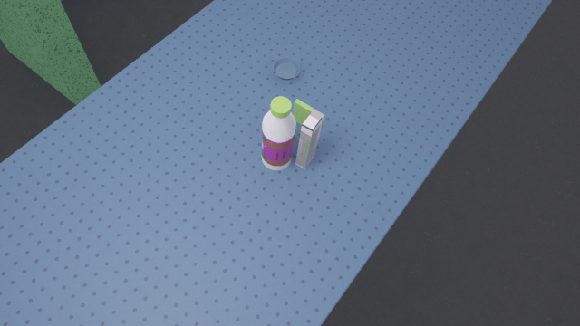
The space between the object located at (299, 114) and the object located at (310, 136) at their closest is 4.4 cm.
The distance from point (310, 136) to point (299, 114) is 12.3 cm.
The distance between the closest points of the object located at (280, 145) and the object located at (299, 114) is 5.6 cm.
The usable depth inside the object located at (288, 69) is 0.9 cm.
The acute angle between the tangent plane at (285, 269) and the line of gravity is 90 deg.
